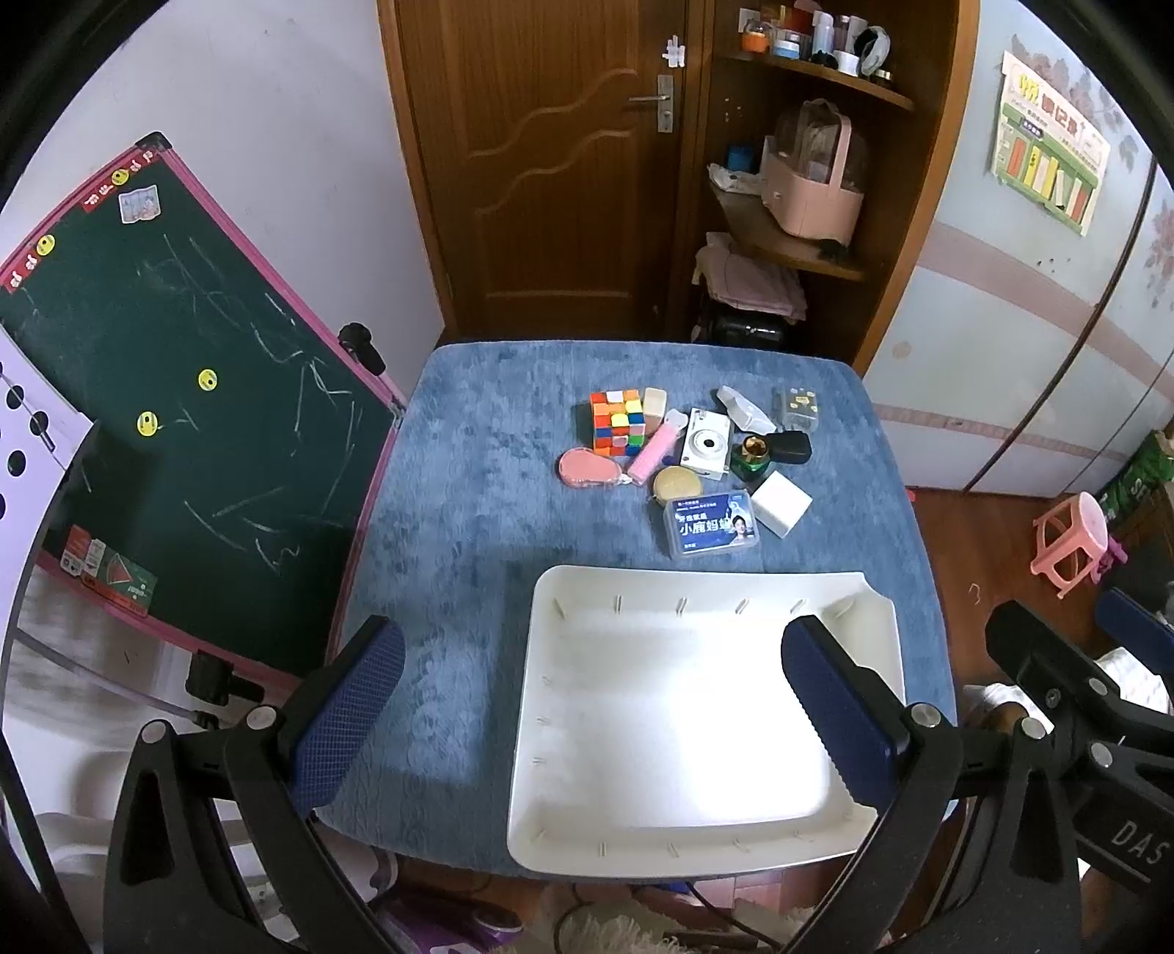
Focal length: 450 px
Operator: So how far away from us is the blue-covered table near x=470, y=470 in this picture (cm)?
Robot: The blue-covered table near x=470, y=470 sits about 49.8 cm away.
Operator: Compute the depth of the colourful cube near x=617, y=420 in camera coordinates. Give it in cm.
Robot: I'd estimate 46.8 cm.
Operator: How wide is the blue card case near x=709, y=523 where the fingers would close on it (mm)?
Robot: I'd put it at 57 mm.
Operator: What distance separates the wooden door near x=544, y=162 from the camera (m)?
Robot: It's roughly 1.051 m from the lens.
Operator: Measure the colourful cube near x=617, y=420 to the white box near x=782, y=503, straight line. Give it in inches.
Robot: Straight line: 7.6 in.
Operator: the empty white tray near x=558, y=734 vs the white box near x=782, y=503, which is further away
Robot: The white box, by depth.
